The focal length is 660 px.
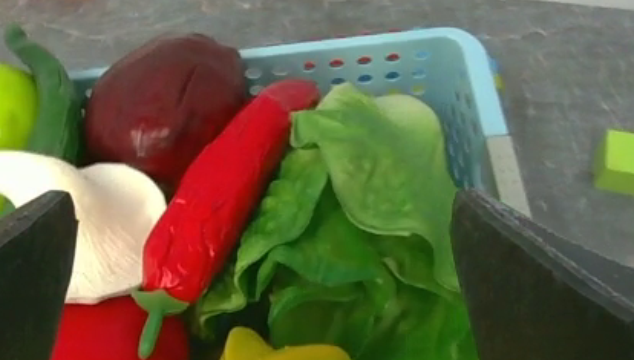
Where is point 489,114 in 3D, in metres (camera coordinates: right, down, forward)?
(0.080, -0.031, 0.317)

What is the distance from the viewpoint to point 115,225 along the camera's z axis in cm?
24.9

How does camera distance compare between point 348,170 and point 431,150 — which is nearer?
point 348,170

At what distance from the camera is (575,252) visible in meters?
0.107

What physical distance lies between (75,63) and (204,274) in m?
0.278

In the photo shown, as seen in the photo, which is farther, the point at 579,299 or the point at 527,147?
the point at 527,147

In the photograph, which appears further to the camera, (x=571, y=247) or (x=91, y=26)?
(x=91, y=26)

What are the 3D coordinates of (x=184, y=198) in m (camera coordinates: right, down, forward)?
(-0.050, 0.007, 0.247)

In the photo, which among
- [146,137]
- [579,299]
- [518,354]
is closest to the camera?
[579,299]

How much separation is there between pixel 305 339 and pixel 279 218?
4.9cm

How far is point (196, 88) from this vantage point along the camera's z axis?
28.2 cm

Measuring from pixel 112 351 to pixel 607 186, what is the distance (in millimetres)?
283

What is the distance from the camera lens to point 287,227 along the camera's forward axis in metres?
0.244

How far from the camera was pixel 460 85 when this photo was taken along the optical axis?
1.112 feet

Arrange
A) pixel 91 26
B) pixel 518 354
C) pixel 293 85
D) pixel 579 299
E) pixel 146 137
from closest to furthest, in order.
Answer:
pixel 579 299
pixel 518 354
pixel 146 137
pixel 293 85
pixel 91 26

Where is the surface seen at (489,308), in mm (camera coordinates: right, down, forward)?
(32, 24, 128)

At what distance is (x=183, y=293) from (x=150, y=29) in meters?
0.281

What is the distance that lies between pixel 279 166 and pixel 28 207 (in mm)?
155

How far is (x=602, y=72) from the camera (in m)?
0.420

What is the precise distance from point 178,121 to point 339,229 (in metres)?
0.084

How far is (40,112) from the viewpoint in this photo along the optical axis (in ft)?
0.931

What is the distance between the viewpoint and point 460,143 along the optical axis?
345 millimetres

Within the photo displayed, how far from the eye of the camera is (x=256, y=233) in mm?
249
